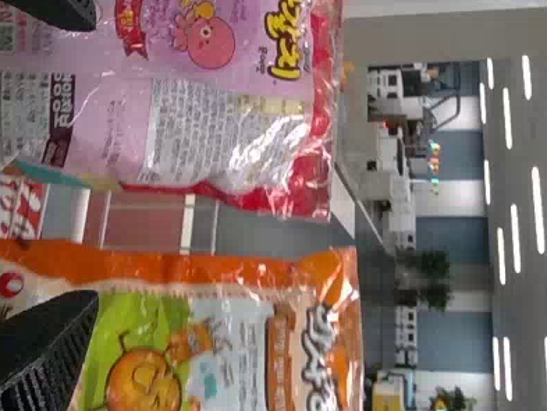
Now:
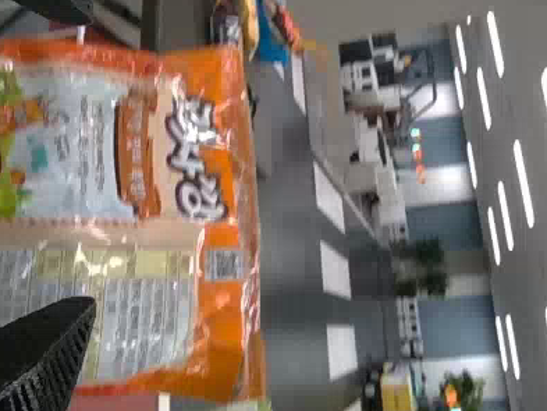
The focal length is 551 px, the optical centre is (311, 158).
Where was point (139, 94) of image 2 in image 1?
[282, 311]
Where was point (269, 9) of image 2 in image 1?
hidden
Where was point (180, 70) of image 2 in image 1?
[310, 277]
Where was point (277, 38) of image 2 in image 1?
hidden
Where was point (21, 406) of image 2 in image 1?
on the gripper
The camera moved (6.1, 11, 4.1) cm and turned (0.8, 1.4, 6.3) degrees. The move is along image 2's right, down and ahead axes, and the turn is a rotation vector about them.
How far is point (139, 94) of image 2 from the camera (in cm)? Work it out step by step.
In image 1: (282, 311)
Lens distortion: small
Corrected for the turn = (282, 311) rotated by (-0.8, -1.4, -6.3) degrees = (286, 323)
Shift in y = 323 − 94 = 229 px
Pixels from centre = 323 − 158 = 165 px
Depth = (focal length × move down − pixels from centre × move ahead) ÷ shift = (551 × 11 − 165 × 4.1) ÷ 229 = (6061 − 676.5) ÷ 229 = 5384.5 ÷ 229 = 23.5 cm
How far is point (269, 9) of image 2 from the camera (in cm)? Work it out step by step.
In image 1: hidden, so can't triangulate
Depth ≈ 153.1 cm
